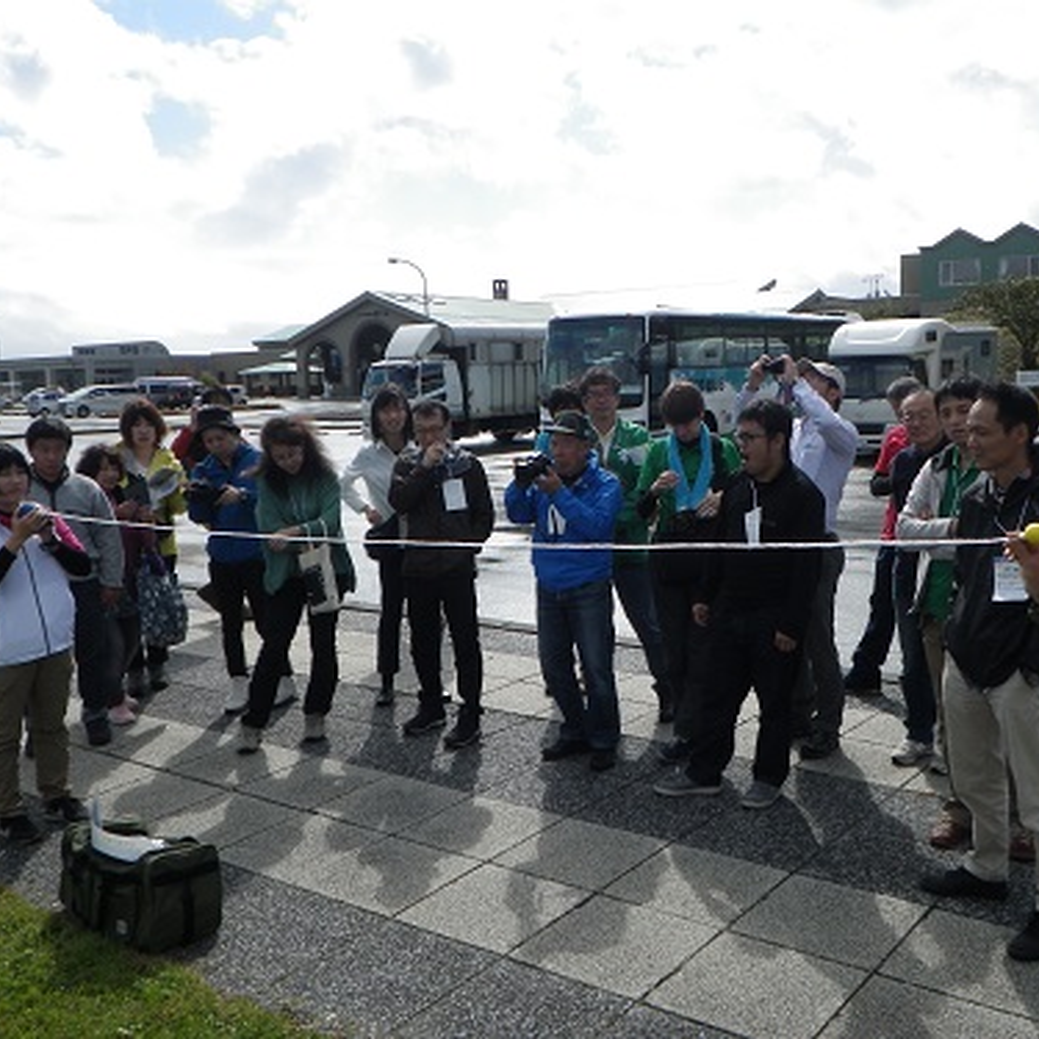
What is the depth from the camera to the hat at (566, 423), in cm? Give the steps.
Opposite edges: (544, 426), (595, 434)
Real size parallel to the image plane ~ 24.3 cm
Size in pixels = sqrt((595 - 544)**2 + (434 - 426)**2) = 52 px
Focal length ~ 1120 px
Depth = focal length * real size / size in pixels = 1120 * 24.3 / 52 = 523.4 cm
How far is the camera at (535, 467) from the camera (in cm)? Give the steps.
Opposite edges: (513, 464), (552, 464)
Real size parallel to the image plane ~ 17.8 cm
Size in pixels = 552 - 513 = 39 px
Depth = focal length * real size / size in pixels = 1120 * 17.8 / 39 = 511.2 cm
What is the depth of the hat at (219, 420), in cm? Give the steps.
Opposite edges: (193, 421), (233, 418)
Real size parallel to the image plane ~ 22.0 cm
Size in pixels = sqrt((233 - 193)**2 + (421 - 418)**2) = 40 px
Depth = focal length * real size / size in pixels = 1120 * 22.0 / 40 = 616.0 cm
